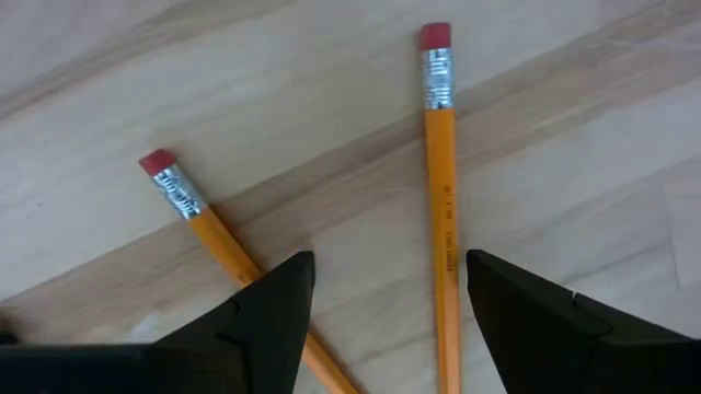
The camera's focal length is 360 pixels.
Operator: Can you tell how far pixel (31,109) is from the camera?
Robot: 0.088 m
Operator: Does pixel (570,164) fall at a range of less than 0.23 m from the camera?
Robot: yes
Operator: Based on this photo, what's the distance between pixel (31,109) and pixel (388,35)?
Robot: 0.091 m
